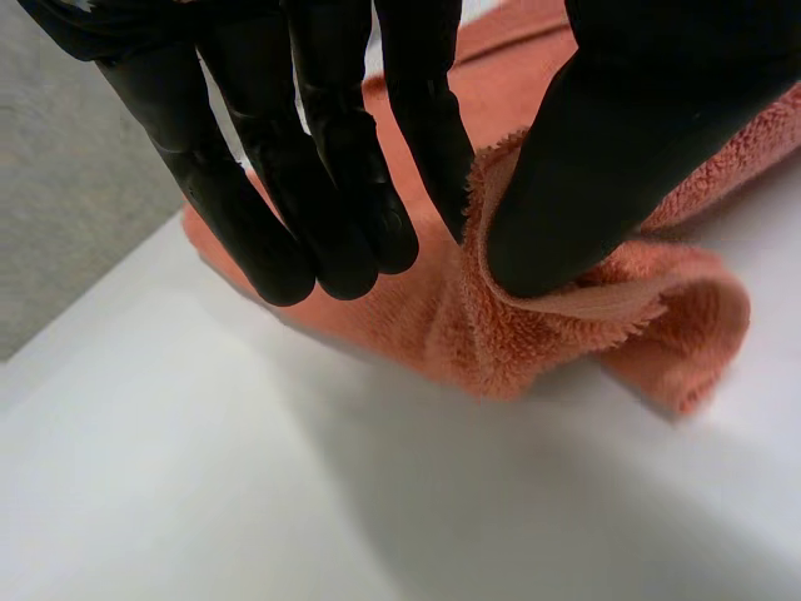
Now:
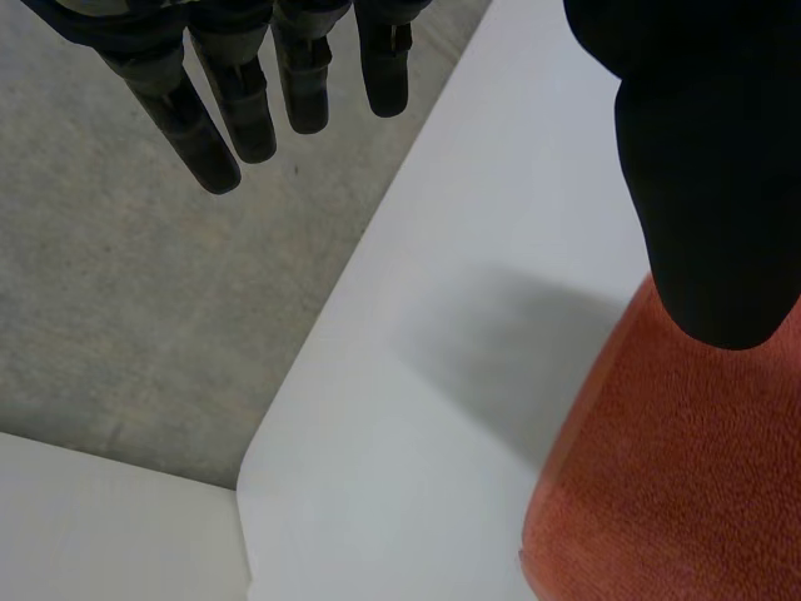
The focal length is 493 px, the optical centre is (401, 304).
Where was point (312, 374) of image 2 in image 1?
[71, 323]
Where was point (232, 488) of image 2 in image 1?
out of view
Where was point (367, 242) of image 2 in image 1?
[178, 217]
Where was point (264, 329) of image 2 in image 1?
[40, 269]
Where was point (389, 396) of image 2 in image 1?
[116, 347]
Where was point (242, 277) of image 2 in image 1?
[30, 207]
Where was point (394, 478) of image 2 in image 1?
[78, 417]
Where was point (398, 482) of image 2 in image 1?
[79, 420]
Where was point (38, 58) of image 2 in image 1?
out of view
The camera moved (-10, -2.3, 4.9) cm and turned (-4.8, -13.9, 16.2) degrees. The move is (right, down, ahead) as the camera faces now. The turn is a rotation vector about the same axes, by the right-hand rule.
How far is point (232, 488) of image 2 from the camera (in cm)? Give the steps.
In image 1: out of view, so can't triangulate
Depth by eye ≈ 57.6 cm
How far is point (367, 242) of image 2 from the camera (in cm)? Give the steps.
In image 1: (178, 217)
Lens distortion: small
With the camera's turn undone = (178, 217) rotated by (4.8, 13.9, -16.2) degrees = (287, 228)
Shift in x = 287 − 367 = -80 px
Pixels from centre = 287 − 401 = -114 px
Depth = (focal length × move right − pixels from centre × move ahead) / shift = (493 × (-10) − (-114) × 4.9) / (-80) = (-4930 − (-558.6)) / (-80) = -4371.4 / (-80) = 54.6 cm
